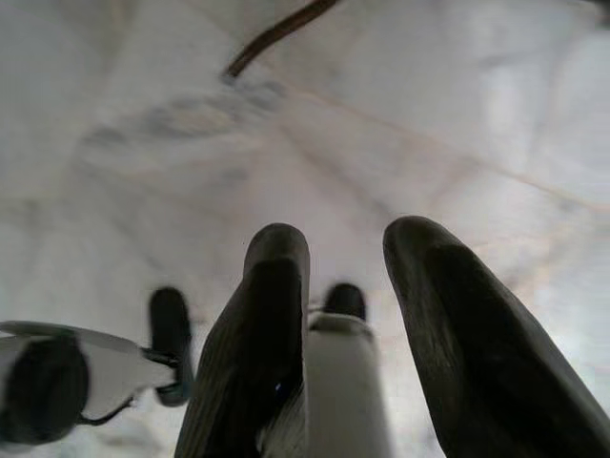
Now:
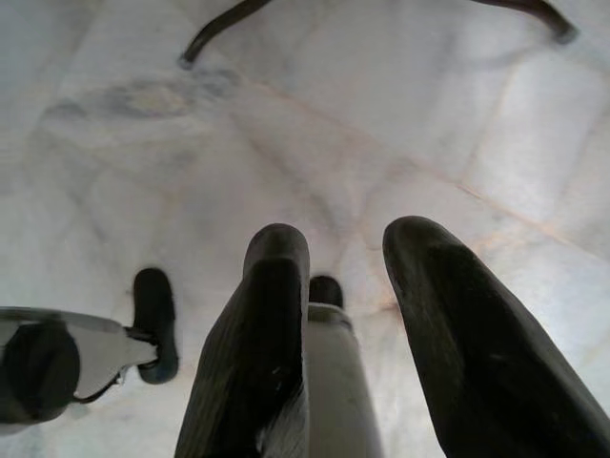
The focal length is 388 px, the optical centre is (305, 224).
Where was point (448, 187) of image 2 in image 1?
[513, 182]
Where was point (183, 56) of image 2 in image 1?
[226, 73]
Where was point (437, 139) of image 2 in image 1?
[497, 135]
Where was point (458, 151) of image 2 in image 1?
[519, 144]
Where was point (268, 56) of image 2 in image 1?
[314, 65]
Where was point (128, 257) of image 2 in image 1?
[185, 283]
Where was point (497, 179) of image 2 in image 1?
[561, 170]
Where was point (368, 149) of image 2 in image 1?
[427, 150]
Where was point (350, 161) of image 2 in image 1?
[410, 164]
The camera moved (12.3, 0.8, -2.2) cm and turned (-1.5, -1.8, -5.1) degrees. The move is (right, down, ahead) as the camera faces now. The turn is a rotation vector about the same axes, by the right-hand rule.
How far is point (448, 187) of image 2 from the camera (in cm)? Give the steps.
Match in image 1: (513, 182)
Lens distortion: small
Corrected for the turn = (513, 182) rotated by (1.5, 1.8, 5.1) degrees = (533, 190)
Disparity in x = 533 - 448 = 85 px
Pixels from centre = 533 - 305 = 228 px
Depth = (focal length * move right - pixels from centre * move ahead) / disparity = (388 * 12.3 - 228 * (-2.2)) / 85 = (4772.4 - (-501.6)) / 85 = 5274 / 85 = 62.0 cm
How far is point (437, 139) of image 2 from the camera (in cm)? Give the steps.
Match in image 1: (497, 135)
Lens distortion: small
Corrected for the turn = (497, 135) rotated by (1.5, 1.8, 5.1) degrees = (521, 141)
Disparity in x = 521 - 437 = 84 px
Pixels from centre = 521 - 305 = 216 px
Depth = (focal length * move right - pixels from centre * move ahead) / disparity = (388 * 12.3 - 216 * (-2.2)) / 84 = (4772.4 - (-475.2)) / 84 = 5247.6 / 84 = 62.5 cm
